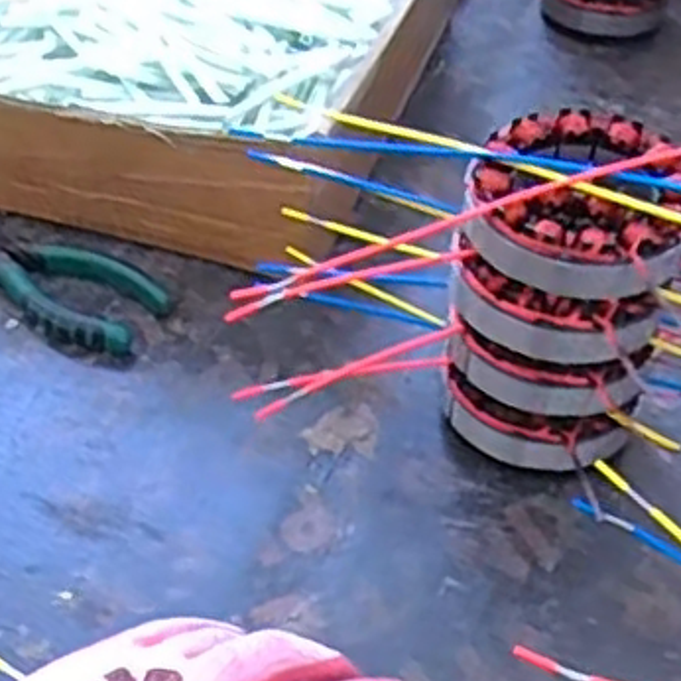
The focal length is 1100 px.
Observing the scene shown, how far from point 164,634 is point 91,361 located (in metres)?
0.20

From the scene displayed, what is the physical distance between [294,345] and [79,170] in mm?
138

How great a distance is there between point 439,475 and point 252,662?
0.534 ft

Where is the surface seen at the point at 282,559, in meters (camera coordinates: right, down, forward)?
(-0.024, 0.089, 0.447)

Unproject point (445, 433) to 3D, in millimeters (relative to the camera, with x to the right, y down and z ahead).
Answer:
(47, 42, 497)

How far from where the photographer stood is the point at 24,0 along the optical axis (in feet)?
1.92

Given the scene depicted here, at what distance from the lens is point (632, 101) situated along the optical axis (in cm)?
70.1

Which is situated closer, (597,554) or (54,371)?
(597,554)

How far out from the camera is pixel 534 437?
1.517 ft

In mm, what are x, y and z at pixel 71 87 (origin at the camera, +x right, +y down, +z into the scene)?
(-135, -127, 547)

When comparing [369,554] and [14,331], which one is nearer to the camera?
[369,554]

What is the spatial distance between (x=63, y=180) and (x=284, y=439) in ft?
0.59

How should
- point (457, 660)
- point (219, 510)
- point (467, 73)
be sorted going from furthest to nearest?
point (467, 73) → point (219, 510) → point (457, 660)

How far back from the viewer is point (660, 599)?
0.44m

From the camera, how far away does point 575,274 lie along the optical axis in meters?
0.40

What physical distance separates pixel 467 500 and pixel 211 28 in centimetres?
27.5

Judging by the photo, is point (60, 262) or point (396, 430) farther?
point (60, 262)

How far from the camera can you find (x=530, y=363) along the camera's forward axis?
0.44 meters

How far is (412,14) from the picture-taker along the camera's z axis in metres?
0.60

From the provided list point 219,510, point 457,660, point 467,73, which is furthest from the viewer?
point 467,73

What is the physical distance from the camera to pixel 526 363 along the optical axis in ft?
1.45

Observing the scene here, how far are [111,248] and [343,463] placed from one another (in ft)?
0.64

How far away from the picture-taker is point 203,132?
504 mm
